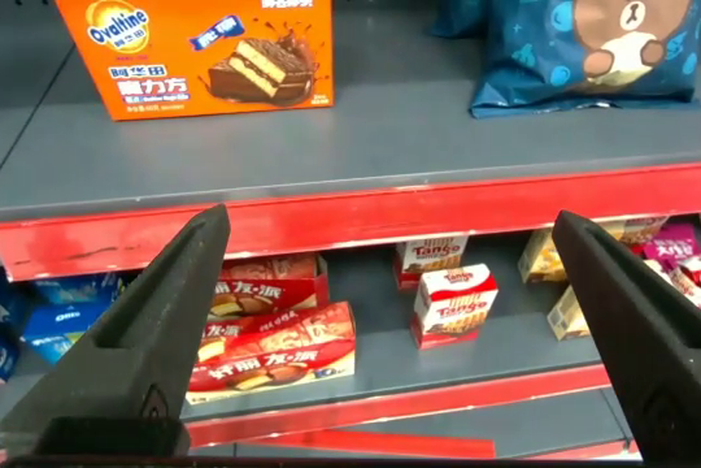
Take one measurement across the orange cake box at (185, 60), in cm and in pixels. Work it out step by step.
Physical size ≈ 16.9 cm
Edges: (83, 60), (332, 60)
Size in the image = 332 - 83 = 249 px
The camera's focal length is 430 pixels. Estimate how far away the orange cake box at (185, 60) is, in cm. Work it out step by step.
Distance from the camera = focal length × physical size / size in the image = 430 × 16.9 / 249 = 29.2 cm
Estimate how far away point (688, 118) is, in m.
0.337
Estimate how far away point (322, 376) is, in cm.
56.9
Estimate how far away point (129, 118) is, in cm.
32.1
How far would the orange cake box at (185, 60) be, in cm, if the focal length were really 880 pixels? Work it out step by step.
Distance from the camera = focal length × physical size / size in the image = 880 × 16.9 / 249 = 59.7 cm
